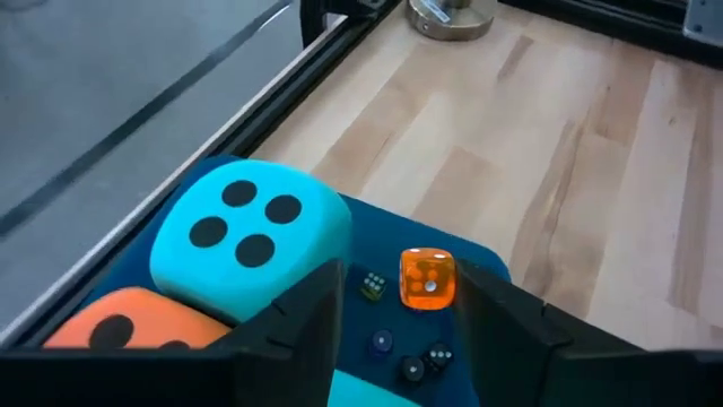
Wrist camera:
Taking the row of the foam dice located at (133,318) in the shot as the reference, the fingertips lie above it.
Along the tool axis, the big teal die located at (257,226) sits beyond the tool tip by 60 millimetres.
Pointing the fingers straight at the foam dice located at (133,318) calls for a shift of 106 millimetres to the left and 39 millimetres down.
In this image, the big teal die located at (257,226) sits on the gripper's left.
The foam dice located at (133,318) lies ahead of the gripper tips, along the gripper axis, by 29 millimetres.
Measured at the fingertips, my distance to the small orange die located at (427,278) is 13 millimetres.
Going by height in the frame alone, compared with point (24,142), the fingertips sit lower.
